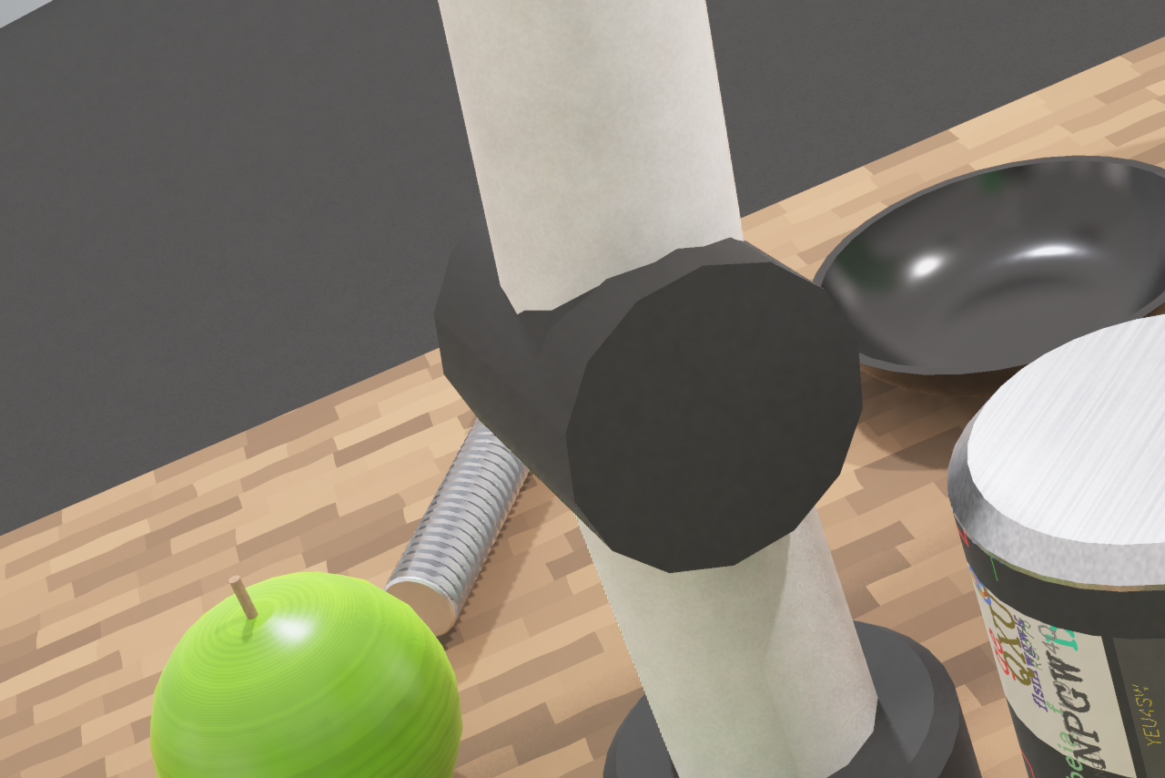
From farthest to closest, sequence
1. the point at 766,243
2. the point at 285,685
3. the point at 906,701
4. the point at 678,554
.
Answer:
1. the point at 766,243
2. the point at 285,685
3. the point at 906,701
4. the point at 678,554

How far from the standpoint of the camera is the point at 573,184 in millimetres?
341

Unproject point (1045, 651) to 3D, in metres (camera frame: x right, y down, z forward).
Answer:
(0.067, 0.038, 0.310)

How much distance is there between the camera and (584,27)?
32.9 cm

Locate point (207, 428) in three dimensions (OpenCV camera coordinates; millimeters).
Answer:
(-400, 42, 2285)

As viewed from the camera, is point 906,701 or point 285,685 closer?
point 906,701

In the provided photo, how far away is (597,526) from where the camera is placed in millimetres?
350

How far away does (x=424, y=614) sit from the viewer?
0.529 meters

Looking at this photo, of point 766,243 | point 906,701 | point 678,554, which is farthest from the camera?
point 766,243

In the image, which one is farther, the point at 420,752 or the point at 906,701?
the point at 420,752

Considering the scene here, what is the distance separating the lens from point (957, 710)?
413 mm

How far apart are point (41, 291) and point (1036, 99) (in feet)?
7.295

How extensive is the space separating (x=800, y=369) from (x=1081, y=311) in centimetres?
23.3

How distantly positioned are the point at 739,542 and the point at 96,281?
2444 mm

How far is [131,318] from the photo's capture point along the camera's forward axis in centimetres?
258.8

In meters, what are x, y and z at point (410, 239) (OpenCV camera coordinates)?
(-0.203, -0.176, 2.524)

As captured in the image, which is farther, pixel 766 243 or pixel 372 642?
pixel 766 243

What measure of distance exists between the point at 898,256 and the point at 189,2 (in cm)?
314.7

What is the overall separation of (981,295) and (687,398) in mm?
260

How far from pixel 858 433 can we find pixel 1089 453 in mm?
247

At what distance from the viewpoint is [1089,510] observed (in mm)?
302

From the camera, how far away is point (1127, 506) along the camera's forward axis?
300 millimetres

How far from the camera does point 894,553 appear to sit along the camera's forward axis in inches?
20.19
